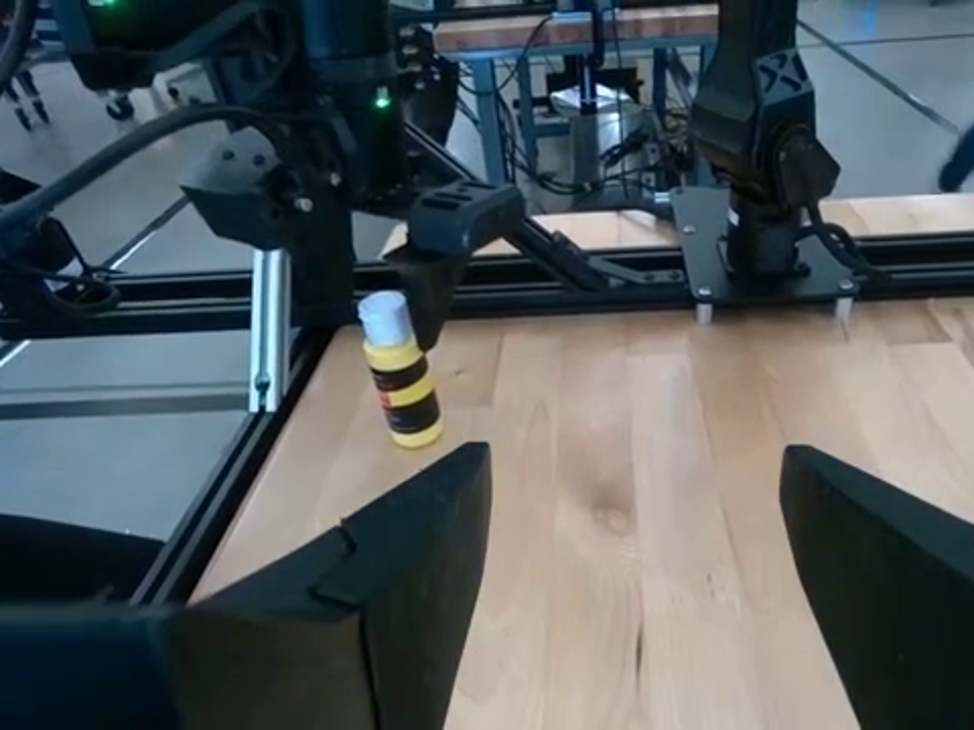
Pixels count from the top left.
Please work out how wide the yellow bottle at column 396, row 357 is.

Approximately 31 millimeters.

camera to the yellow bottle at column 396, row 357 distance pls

The camera is 380 millimeters from the yellow bottle at column 396, row 357.

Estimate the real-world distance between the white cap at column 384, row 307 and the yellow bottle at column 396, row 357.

Estimated: 30 millimeters.

